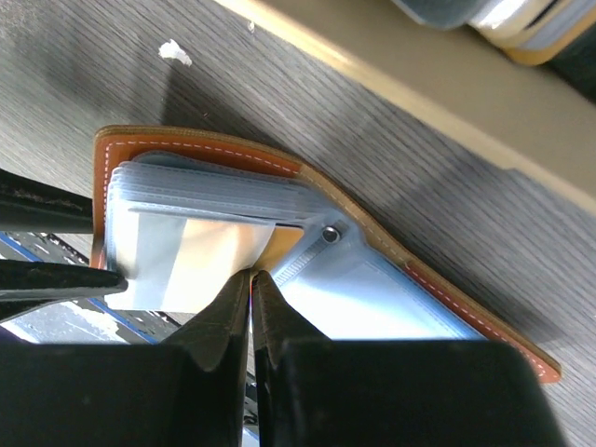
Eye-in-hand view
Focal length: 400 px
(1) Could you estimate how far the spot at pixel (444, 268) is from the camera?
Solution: 130 millimetres
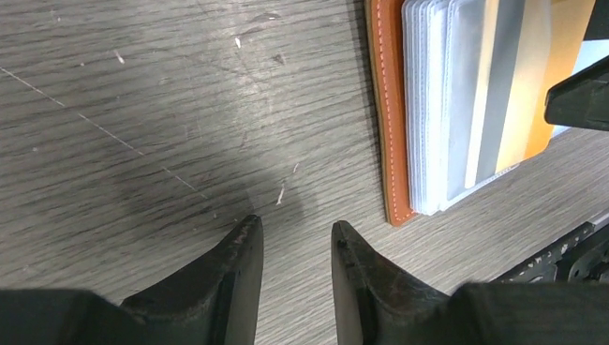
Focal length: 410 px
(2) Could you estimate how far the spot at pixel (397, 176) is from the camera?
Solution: 171 millimetres
